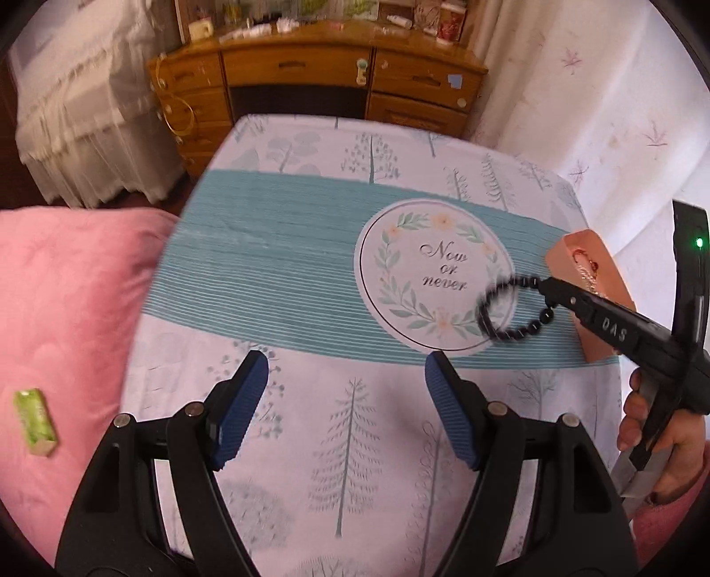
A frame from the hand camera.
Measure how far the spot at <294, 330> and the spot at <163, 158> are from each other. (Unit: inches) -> 52.8
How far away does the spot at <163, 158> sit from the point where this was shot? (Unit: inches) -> 40.4
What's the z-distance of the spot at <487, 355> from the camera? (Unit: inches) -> 10.1
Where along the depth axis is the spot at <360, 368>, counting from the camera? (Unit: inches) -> 9.6
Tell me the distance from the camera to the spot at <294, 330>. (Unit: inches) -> 10.0
